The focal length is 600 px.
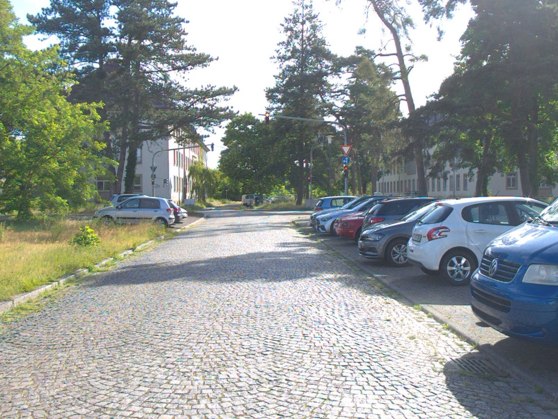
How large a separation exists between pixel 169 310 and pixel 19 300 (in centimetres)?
282

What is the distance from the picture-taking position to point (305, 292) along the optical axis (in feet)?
31.5

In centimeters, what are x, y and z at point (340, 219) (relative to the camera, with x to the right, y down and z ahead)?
(198, 31, 1953)

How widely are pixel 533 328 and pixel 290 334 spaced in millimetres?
2570

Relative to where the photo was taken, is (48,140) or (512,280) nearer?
(512,280)

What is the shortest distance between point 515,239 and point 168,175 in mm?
72449

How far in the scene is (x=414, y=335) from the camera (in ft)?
22.5

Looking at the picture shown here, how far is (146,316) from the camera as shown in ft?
25.4

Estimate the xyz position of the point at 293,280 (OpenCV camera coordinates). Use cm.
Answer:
(26, 123, 1101)

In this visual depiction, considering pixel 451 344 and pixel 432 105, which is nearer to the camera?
pixel 451 344

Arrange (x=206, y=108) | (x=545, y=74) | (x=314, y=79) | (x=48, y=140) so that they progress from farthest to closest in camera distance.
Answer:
(x=314, y=79)
(x=206, y=108)
(x=545, y=74)
(x=48, y=140)

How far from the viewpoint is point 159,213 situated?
91.7 feet

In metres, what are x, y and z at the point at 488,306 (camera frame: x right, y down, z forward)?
(2.13, 0.94, 6.15)

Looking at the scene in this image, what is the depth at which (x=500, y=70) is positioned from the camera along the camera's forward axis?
28.3 meters

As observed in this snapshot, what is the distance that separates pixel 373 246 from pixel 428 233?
2863 mm

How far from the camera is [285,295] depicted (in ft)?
30.0

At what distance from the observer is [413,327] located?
7.37 m

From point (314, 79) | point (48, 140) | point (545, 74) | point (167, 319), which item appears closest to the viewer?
point (167, 319)

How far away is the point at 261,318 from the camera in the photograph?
754cm

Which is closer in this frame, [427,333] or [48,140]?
[427,333]

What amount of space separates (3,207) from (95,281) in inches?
669

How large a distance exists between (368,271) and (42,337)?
783cm

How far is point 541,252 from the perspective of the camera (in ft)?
18.3
